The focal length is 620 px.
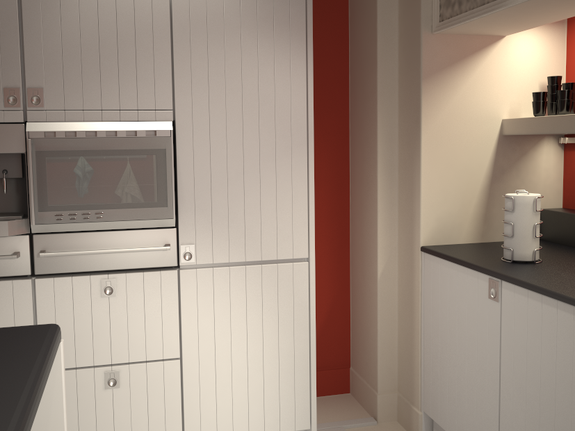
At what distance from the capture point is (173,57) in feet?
8.89

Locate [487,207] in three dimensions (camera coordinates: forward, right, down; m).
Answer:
(3.22, 1.04, -0.04)

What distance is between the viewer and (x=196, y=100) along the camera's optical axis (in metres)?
2.75

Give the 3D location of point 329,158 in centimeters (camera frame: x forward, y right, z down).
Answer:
(371, 25, -35)

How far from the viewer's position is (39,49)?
8.40 ft

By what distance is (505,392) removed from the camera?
2.51m

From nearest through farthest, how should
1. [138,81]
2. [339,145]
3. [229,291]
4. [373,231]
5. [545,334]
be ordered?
[545,334] → [138,81] → [229,291] → [373,231] → [339,145]

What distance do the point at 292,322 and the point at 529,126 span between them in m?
1.48

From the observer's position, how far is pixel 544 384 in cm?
227

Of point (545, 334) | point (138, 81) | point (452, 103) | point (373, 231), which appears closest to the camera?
point (545, 334)

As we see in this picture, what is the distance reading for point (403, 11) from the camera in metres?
3.20

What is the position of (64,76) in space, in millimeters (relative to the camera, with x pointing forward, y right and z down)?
(2596, -953, -592)

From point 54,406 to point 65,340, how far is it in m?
0.98

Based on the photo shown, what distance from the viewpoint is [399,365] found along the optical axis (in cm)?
346

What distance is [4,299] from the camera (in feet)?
8.65

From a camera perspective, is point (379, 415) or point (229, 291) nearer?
point (229, 291)

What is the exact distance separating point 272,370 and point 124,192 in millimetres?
1101

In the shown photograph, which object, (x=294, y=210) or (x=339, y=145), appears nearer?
(x=294, y=210)

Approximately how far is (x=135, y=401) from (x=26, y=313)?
63cm

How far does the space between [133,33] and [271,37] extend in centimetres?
62

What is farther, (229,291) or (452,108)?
(452,108)

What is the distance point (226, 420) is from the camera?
2951 millimetres

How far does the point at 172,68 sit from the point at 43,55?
1.78ft
